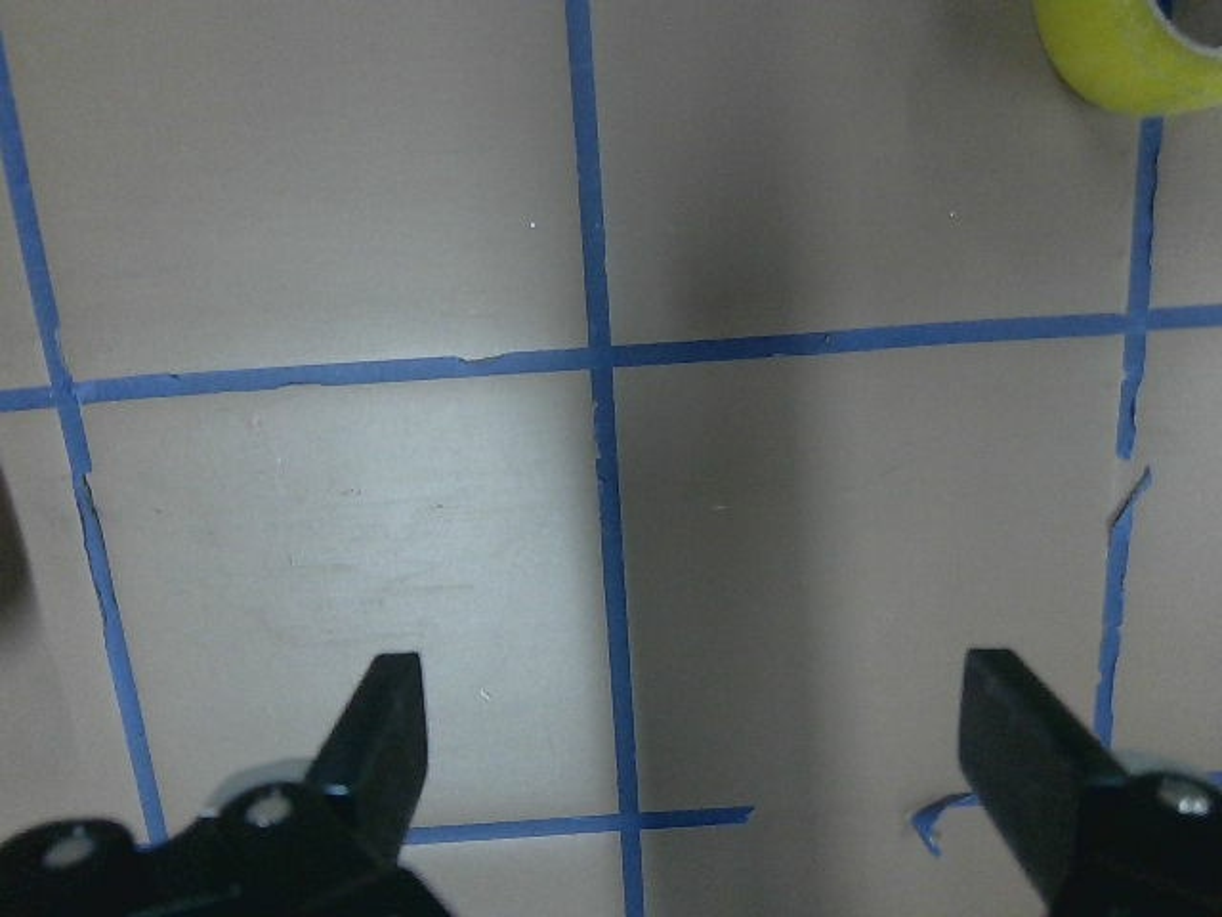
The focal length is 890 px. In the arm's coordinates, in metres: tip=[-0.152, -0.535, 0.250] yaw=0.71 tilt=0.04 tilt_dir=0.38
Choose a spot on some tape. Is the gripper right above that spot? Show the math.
Tape: at (1114, 48)
Going straight down, the gripper lands at: (643, 420)
Gap right in the image: about 0.176 m
Gap up in the image: about 0.147 m
Image right, in the arm's axes = (cos(yaw), sin(yaw)) = (cos(0.71), sin(0.71)) = (0.758, 0.652)
Image up, in the arm's axes = (-sin(yaw), cos(yaw)) = (-0.652, 0.758)
Move = gap right * image right + gap up * image up = 0.176 * (0.758, 0.652) + 0.147 * (-0.652, 0.758) = (0.038, 0.226) m
Target = tip + move = (-0.152, -0.535) + (0.038, 0.226) = (-0.114, -0.309) m
Distance to move = sqrt(0.038^2 + 0.226^2) = 0.229 m
Lined up (within 0.02 m)? 0.229 >= 0.02, so no
